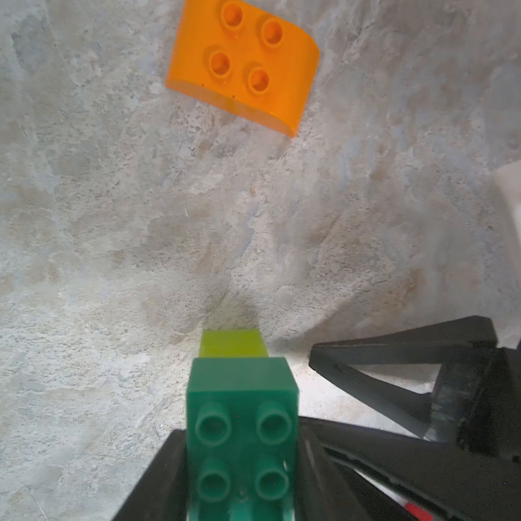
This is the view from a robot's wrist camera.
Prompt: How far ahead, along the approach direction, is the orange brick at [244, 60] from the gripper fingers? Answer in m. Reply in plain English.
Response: In the gripper's forward direction, the gap from the tips to the orange brick at [244, 60] measures 0.07 m.

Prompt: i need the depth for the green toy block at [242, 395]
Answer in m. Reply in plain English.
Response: Relative to the camera, the green toy block at [242, 395] sits at a depth of 0.08 m.

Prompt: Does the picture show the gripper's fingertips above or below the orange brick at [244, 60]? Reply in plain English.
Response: In the picture, the gripper's fingertips are below the orange brick at [244, 60].

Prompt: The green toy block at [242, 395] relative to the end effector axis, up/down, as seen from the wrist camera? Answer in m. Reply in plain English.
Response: In the gripper's frame, the green toy block at [242, 395]'s up/down displacement from the approach line is 0.03 m up.

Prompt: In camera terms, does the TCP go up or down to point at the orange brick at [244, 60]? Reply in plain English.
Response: For pointing at the orange brick at [244, 60], the required shift in the wrist image is up.

